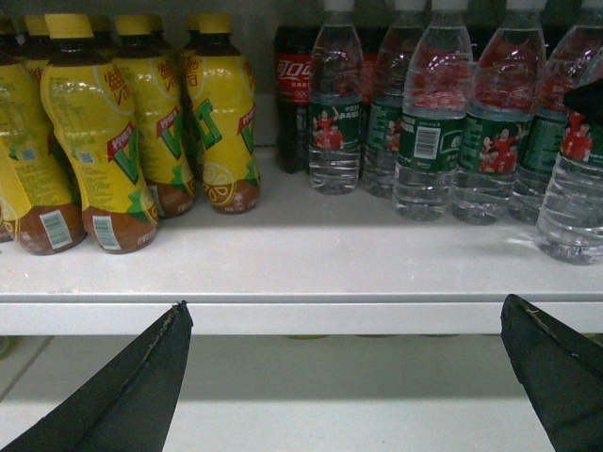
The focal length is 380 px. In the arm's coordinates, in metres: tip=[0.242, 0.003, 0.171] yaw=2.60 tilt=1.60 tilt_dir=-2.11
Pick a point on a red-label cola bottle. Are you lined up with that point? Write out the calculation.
Red-label cola bottle: at (294, 94)
Spot straight below the gripper: below the image
Error right in the image ≈ -0.027 m
Error up in the image ≈ 0.432 m
Image right, in the arm's axes = (cos(yaw), sin(yaw)) = (cos(2.60), sin(2.60)) = (-0.857, 0.516)
Image up, in the arm's axes = (-sin(yaw), cos(yaw)) = (-0.516, -0.857)
Move = error right × image right + error up × image up = -0.027 × (-0.857, 0.516) + 0.432 × (-0.516, -0.857) = (-0.200, -0.384) m
Target = tip + move = (0.242, 0.003) + (-0.200, -0.384) = (0.042, -0.381) m
Distance to move = √((-0.200)² + (-0.384)²) = 0.433 m
Lined up (within 0.02 m)? 0.433 ≥ 0.02, so no
